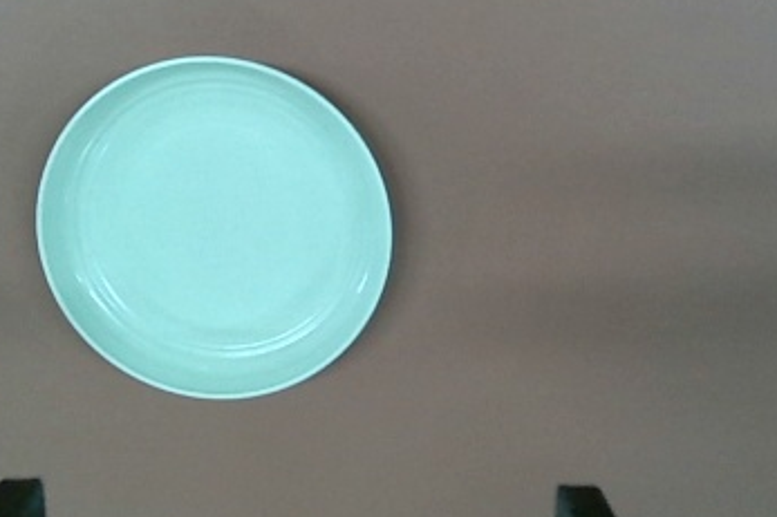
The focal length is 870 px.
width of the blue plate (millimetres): 198
